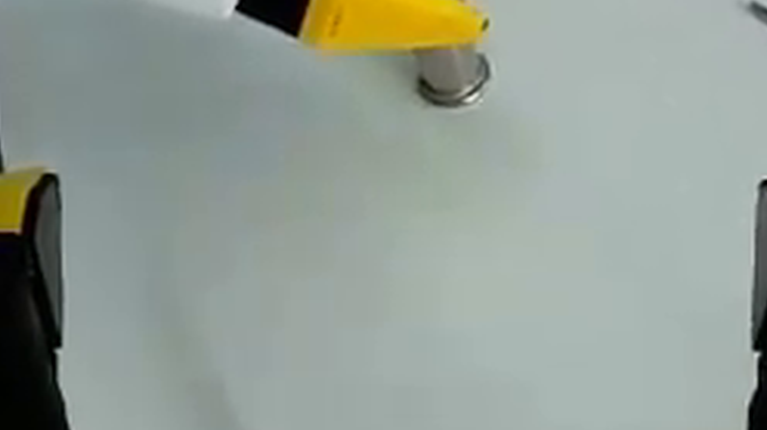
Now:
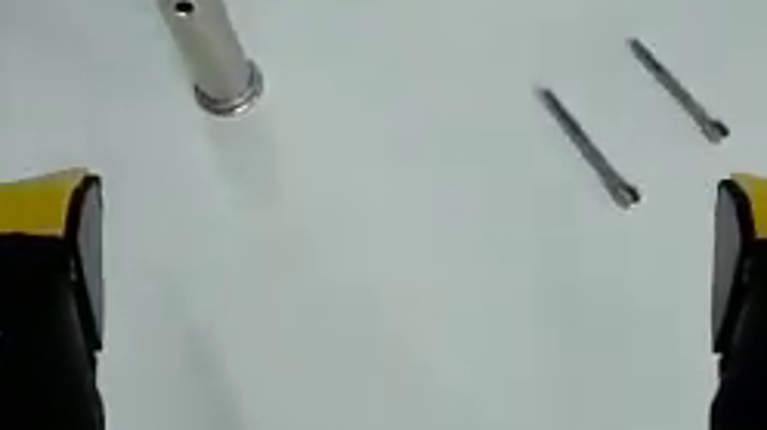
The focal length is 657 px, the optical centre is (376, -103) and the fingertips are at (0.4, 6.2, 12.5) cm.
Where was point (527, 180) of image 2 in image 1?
[762, 80]
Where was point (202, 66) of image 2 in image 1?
[427, 62]
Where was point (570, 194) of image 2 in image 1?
out of view
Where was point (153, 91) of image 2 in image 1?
[369, 100]
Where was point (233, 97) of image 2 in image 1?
[462, 86]
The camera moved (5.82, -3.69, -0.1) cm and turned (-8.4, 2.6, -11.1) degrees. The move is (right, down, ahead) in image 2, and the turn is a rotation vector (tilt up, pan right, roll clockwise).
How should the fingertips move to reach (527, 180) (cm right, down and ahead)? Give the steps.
In image 1: (762, 80)
Lens distortion: too large to triangulate
Depth by eye: about 19.4 cm
Right of the camera: about 4.9 cm
Down from the camera: about 9.2 cm
From the fingertips = (right, down, depth) - fingertips = (4.9, 9.2, 19.4) - (0.4, 6.2, 12.5) = (4.5, 3.0, 6.9) cm
Would the fingertips close on that exact spot? no
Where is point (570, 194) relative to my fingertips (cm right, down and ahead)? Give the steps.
In image 1: out of view, so can't triangulate
Depth by eye: about 18.9 cm
Right of the camera: about 6.3 cm
Down from the camera: about 9.5 cm
From the fingertips = (right, down, depth) - fingertips = (6.3, 9.5, 18.9) - (0.4, 6.2, 12.5) = (5.9, 3.3, 6.4) cm
Would the fingertips close on that exact spot? no
